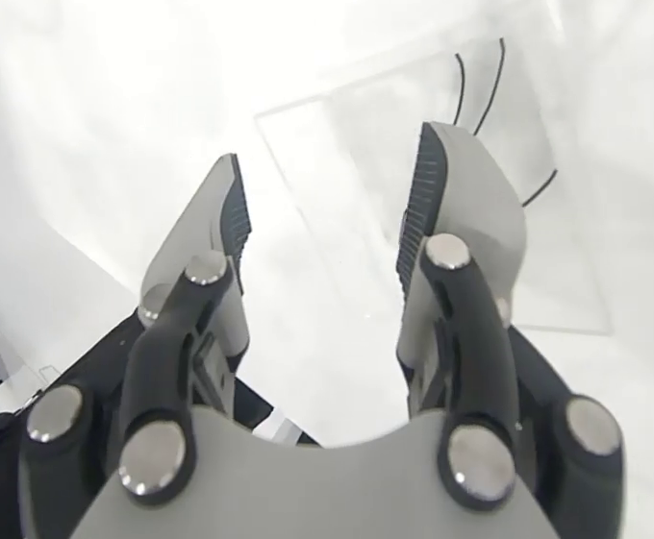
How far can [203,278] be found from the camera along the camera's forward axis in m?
0.09

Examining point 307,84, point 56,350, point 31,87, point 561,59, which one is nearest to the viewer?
point 561,59

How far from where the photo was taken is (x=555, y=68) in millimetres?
123

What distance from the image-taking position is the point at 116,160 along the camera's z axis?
0.28 m

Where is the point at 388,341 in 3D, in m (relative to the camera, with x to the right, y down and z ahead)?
(0.033, 0.035, 0.251)

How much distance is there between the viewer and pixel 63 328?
3.14 metres

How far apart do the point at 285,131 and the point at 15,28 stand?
0.21 m

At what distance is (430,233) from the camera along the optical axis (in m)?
0.09

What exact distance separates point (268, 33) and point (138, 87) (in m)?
0.10

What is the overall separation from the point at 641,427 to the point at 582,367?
33 mm

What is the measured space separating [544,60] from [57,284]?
3127 mm

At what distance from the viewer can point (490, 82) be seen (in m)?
0.14

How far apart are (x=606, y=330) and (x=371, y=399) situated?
151mm

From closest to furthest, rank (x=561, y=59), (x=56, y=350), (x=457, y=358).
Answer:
(x=457, y=358), (x=561, y=59), (x=56, y=350)

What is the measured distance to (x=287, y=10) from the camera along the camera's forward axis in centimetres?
15.1

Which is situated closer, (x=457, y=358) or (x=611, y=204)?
(x=457, y=358)

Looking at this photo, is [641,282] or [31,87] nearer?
[641,282]

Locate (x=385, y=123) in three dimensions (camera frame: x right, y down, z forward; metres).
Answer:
(0.024, -0.060, 0.164)

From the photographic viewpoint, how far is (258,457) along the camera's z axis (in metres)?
0.07

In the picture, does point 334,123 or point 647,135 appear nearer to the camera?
point 647,135

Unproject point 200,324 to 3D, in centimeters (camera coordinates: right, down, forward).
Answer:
(-2.3, 0.9, 8.3)

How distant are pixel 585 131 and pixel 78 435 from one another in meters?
0.15

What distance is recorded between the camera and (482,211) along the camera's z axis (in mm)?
89
